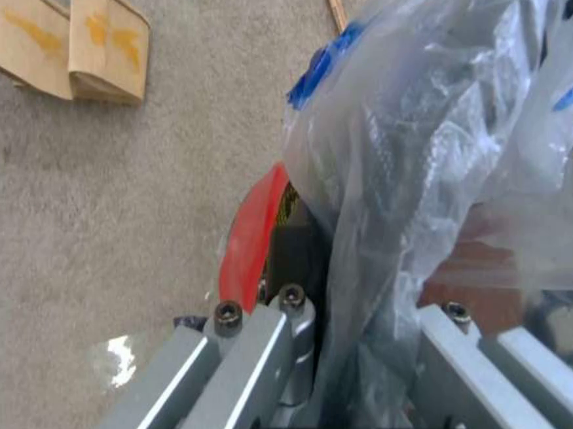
If I'm looking through this camera, how far away is point (x=89, y=133)? -> 367 millimeters
Quick sanity check: point (x=33, y=125) more than 200 millimeters out from the camera? -> Yes
From this vantage point, how far off is point (x=70, y=63)? -> 288 millimeters
distance camera point (x=194, y=15) -> 411 millimeters
What's the straight distance from point (x=253, y=138) over to point (x=194, y=15)? -> 140 millimeters
what depth is point (x=149, y=349) at -> 364 millimeters
How much is the distance from point (x=89, y=133) to point (x=33, y=125)? -> 56 millimeters
